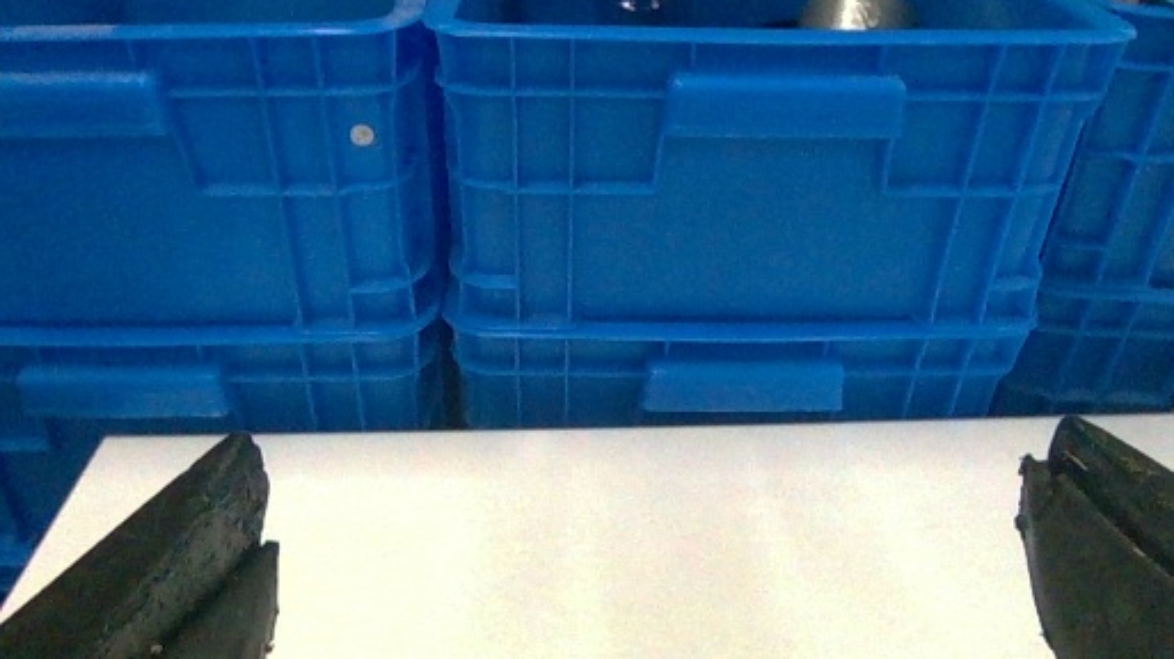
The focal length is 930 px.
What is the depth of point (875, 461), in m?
0.47
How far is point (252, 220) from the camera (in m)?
0.43
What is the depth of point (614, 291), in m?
0.47
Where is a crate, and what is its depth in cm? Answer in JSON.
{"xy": [719, 168], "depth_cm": 43.4}
